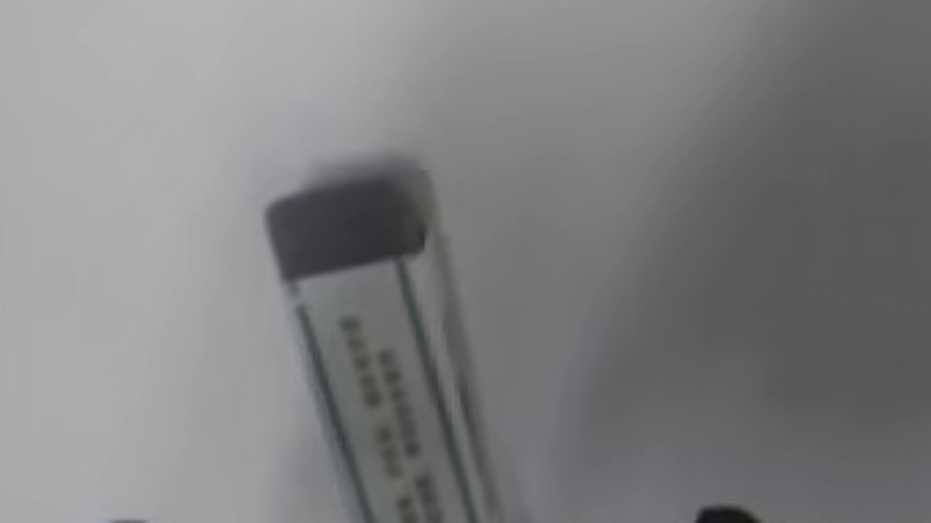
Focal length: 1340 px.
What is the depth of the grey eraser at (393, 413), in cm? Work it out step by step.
Physical span ≈ 1.7 cm
Edges: (326, 432), (474, 391)
Span in pixels = √((474 − 326)² + (432 − 391)²) = 154 px
Depth = focal length × physical span / span in pixels = 1340 × 1.7 / 154 = 14.8 cm
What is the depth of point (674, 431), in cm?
15.5
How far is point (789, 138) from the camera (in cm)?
14.1
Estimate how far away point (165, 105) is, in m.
0.145
